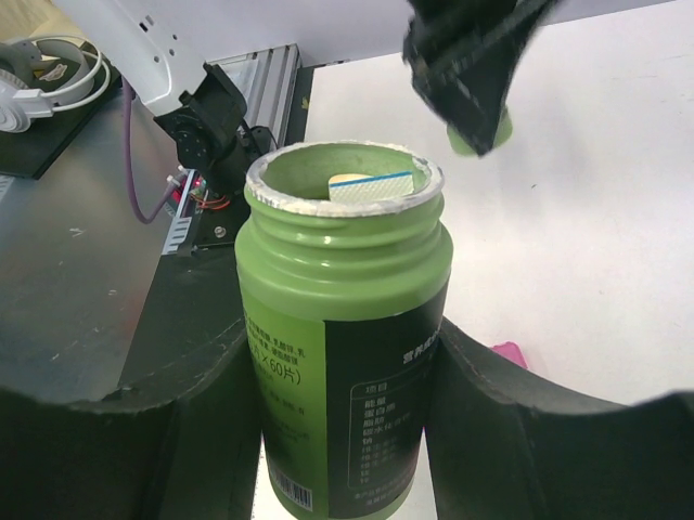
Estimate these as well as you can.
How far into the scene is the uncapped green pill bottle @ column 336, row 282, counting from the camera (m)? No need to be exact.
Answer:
0.08 metres
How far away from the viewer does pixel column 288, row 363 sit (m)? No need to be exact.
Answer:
0.09 metres
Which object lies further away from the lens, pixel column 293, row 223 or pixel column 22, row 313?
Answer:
pixel column 22, row 313
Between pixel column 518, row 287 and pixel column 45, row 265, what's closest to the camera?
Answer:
pixel column 518, row 287
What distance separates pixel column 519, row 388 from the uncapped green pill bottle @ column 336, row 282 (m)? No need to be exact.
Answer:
0.04 metres
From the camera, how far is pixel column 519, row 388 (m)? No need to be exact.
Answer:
0.08 metres
